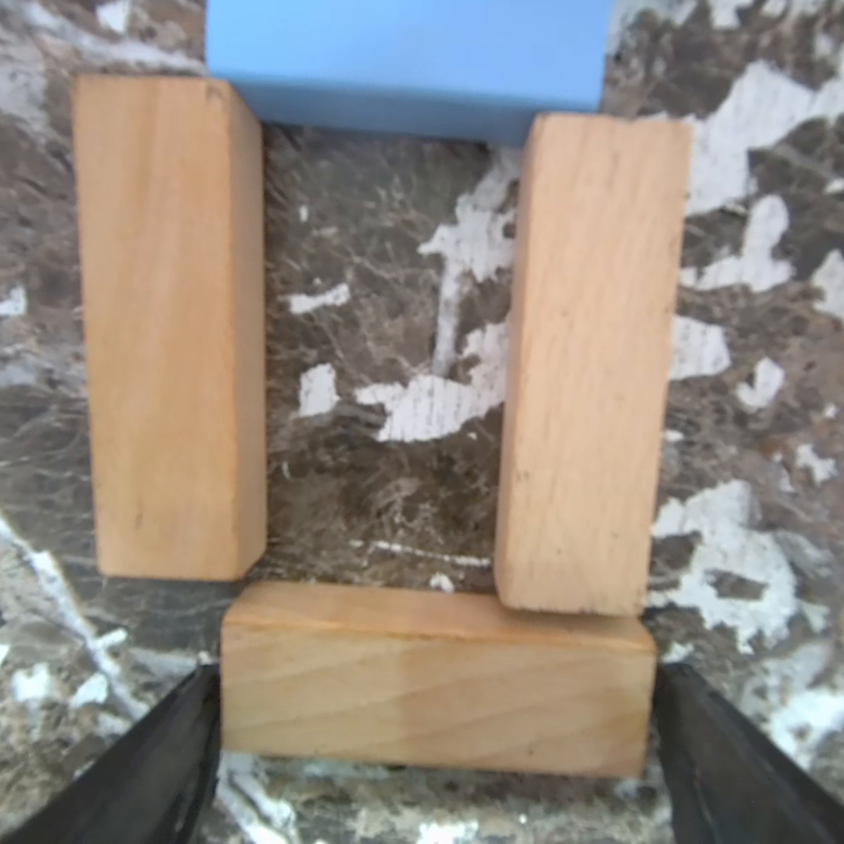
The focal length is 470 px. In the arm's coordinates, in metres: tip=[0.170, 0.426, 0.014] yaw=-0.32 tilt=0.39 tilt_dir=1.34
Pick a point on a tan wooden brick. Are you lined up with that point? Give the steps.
Tan wooden brick: pixel (435, 701)
Going straight down, the gripper lands at: (441, 693)
Offset right in the picture ~ -0.001 m
Offset up in the picture ~ 0.005 m
Picture right, in the arm's axes = (cos(yaw), sin(yaw)) = (cos(-0.32), sin(-0.32)) = (0.949, -0.315)
Picture up, in the arm's axes = (-sin(yaw), cos(yaw)) = (0.315, 0.949)
Move = offset right * picture right + offset up * picture up = -0.001 * (0.949, -0.315) + 0.005 * (0.315, 0.949) = (0.001, 0.005) m
New position = tip + move = (0.170, 0.426) + (0.001, 0.005) = (0.171, 0.431) m
Distance to move = sqrt(0.001**2 + 0.005**2) = 0.005 m
Lined up (within 0.02 m)? 0.005 < 0.02, so yes
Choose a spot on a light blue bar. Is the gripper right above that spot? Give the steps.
Light blue bar: pixel (404, 58)
Going straight down, the gripper lands at: (441, 693)
Offset right in the picture ~ -0.005 m
Offset up in the picture ~ 0.104 m
Picture right, in the arm's axes = (cos(yaw), sin(yaw)) = (cos(-0.32), sin(-0.32)) = (0.949, -0.315)
Picture up, in the arm's axes = (-sin(yaw), cos(yaw)) = (0.315, 0.949)
Move = offset right * picture right + offset up * picture up = -0.005 * (0.949, -0.315) + 0.104 * (0.315, 0.949) = (0.028, 0.100) m
New position = tip + move = (0.170, 0.426) + (0.028, 0.100) = (0.198, 0.526) m
Distance to move = sqrt(0.028**2 + 0.100**2) = 0.104 m
Lined up (within 0.02 m)? 0.104 >= 0.02, so no
